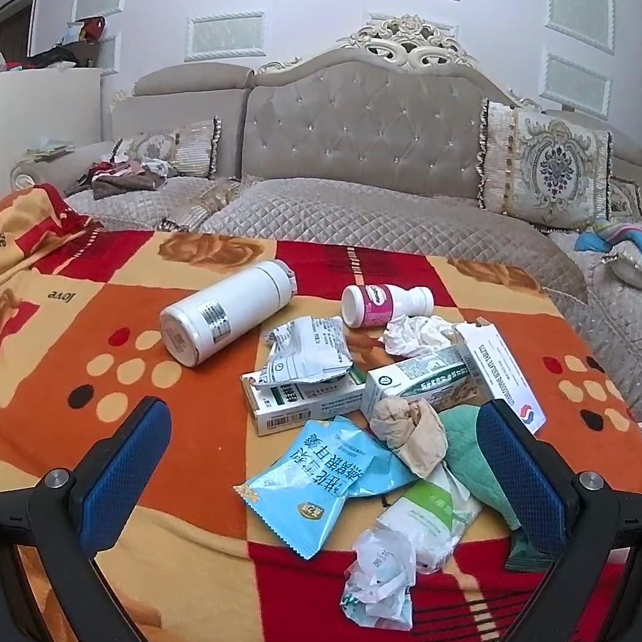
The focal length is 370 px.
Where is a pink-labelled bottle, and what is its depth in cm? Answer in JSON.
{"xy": [386, 304], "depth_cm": 41.2}
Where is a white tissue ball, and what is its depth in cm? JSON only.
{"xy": [416, 334], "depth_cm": 39.4}
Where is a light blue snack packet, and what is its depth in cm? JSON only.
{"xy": [323, 479], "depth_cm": 22.8}
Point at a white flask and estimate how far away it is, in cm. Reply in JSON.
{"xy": [228, 319], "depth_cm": 35.5}
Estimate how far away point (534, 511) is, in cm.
6.7
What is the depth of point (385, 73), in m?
1.435
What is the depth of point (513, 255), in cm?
109.3
